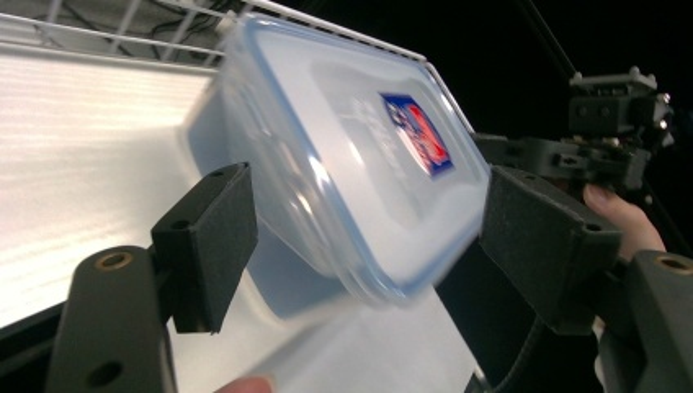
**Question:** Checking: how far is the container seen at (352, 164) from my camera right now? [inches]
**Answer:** 5.4 in.

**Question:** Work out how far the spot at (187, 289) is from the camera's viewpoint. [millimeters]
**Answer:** 76 mm.

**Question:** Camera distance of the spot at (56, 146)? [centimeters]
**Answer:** 30.9 cm.

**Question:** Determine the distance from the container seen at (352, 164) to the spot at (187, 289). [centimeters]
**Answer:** 7.8 cm.

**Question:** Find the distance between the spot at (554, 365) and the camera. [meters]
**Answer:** 1.051 m.

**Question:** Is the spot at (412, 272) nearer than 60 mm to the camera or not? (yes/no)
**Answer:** No.

